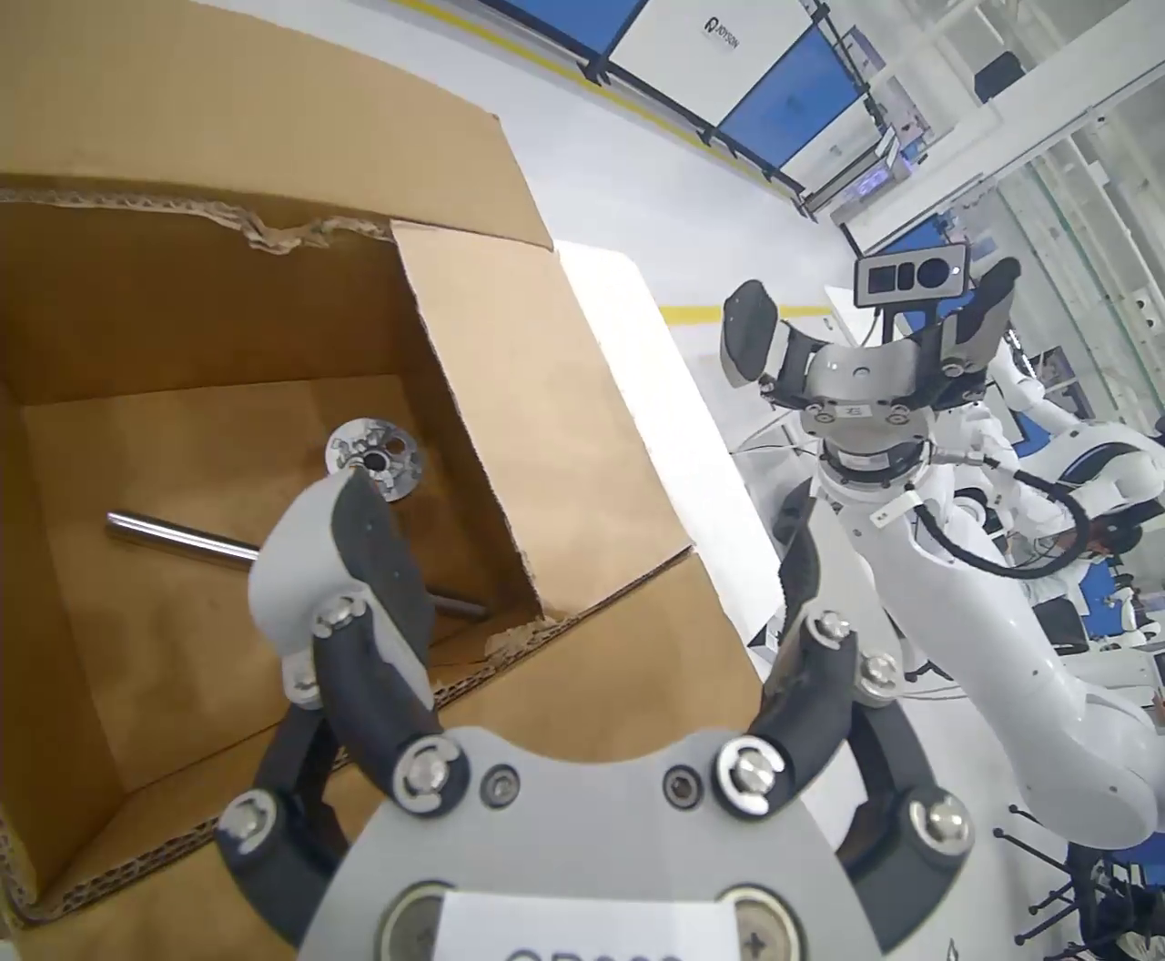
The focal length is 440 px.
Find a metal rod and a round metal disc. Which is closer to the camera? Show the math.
Metal rod: pixel (184, 537), depth ~ 23.6 cm
Round metal disc: pixel (377, 456), depth ~ 28.0 cm
Compare the depths: 23.6 < 28.0
Closer to the camera: metal rod
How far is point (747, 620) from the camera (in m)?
0.577
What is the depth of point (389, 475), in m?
0.277
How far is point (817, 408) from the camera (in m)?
0.261
